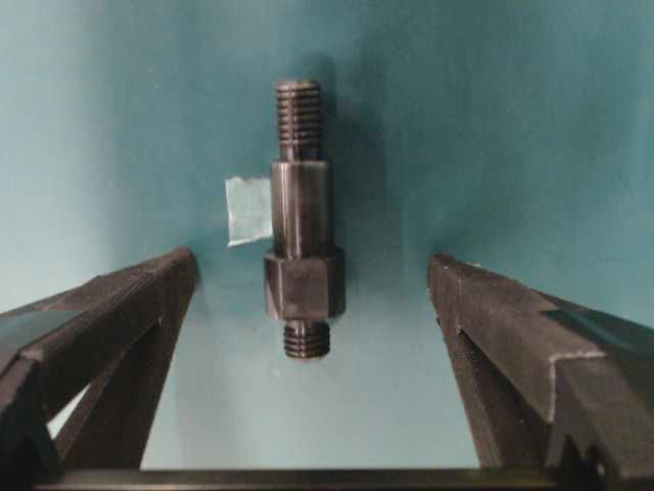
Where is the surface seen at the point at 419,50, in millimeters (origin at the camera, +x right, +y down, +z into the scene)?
(22, -46, 148)

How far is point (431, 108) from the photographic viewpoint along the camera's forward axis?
5.96 inches

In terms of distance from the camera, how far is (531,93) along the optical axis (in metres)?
0.15

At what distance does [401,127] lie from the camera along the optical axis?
0.15m

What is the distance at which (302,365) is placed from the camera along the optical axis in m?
0.17

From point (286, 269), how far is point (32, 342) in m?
0.06

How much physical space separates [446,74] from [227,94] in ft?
0.16

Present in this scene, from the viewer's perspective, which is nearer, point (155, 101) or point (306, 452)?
point (155, 101)

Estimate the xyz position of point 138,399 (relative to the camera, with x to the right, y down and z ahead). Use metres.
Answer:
(-0.036, 0.028, 0.129)

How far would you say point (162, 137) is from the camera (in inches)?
5.96

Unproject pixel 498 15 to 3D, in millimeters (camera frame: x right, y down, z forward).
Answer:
(39, -53, 147)

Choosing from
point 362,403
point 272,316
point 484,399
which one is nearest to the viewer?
point 484,399

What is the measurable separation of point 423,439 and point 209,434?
56 mm

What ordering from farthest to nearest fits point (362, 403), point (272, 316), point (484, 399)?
point (362, 403), point (272, 316), point (484, 399)

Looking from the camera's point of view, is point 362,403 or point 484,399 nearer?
point 484,399

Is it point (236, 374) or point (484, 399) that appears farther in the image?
point (236, 374)

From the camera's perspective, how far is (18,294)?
0.16 m

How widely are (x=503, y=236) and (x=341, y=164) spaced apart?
0.04m

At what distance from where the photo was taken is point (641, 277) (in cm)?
16.5

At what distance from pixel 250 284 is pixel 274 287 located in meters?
0.02

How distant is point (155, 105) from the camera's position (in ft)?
0.49

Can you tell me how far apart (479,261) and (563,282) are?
2.2 centimetres

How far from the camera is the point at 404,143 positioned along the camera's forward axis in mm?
153
